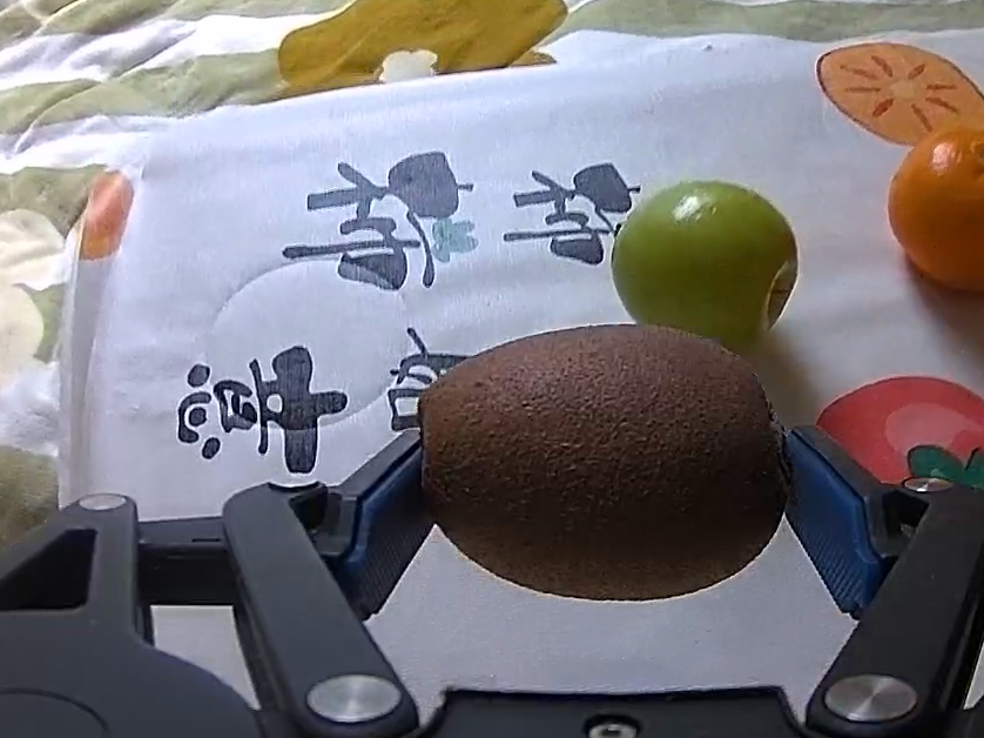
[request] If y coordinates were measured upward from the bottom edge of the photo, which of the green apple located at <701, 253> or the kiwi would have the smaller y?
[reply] The kiwi.
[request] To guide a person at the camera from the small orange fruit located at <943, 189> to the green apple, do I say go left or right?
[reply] Left.
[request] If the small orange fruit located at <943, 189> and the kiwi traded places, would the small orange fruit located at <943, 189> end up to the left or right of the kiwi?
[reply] Left.
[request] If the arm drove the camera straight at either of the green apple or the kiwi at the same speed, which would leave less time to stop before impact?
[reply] The kiwi.
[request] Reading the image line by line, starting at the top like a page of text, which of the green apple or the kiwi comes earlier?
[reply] The green apple.
